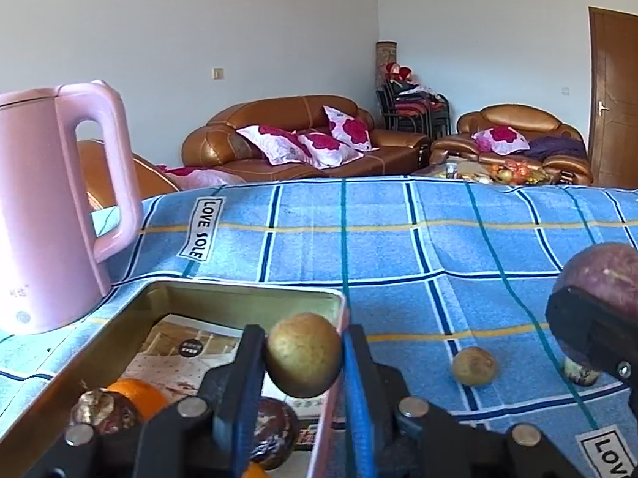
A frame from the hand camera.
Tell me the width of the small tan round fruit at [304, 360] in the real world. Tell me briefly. Approximately 0.023 m.
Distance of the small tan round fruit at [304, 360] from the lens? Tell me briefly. Maybe 0.107 m.
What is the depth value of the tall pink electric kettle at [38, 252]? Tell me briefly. Roughly 0.269 m.
